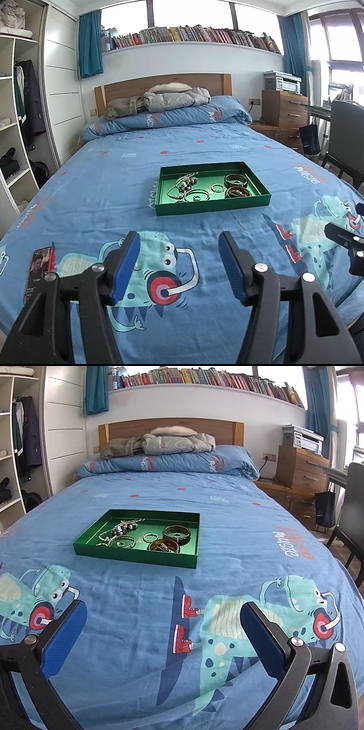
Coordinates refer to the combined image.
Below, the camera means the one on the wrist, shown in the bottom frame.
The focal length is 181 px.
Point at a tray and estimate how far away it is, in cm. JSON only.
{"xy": [136, 558], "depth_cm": 38.9}
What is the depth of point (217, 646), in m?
0.225
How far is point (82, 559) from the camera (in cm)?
40.7
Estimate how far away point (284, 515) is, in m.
0.650
